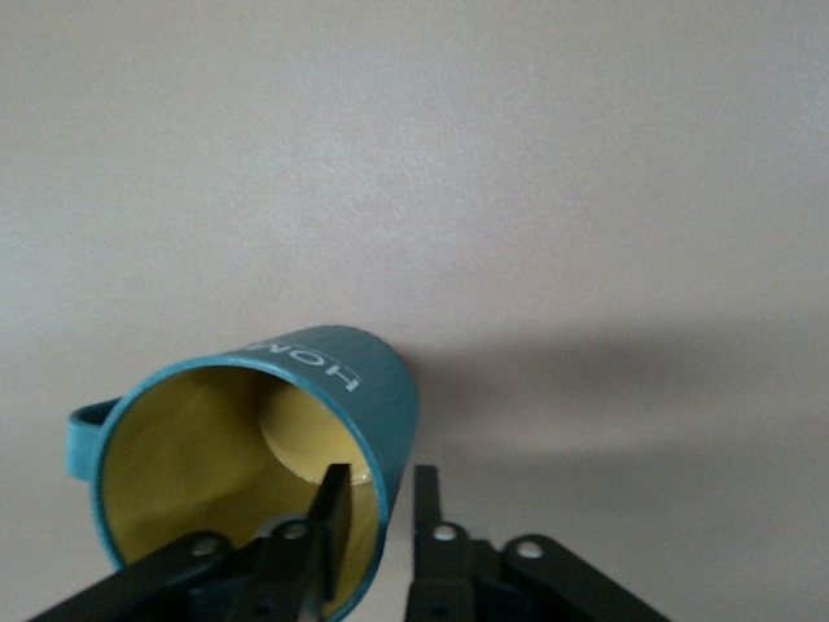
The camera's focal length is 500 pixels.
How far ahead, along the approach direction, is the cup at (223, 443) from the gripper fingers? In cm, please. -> 3.1 cm
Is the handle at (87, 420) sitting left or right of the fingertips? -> Left
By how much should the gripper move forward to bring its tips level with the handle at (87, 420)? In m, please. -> 0.012 m
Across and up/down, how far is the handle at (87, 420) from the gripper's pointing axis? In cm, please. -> 10.4 cm to the left, 2.1 cm up
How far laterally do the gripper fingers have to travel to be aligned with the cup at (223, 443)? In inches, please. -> 2.5 in to the left
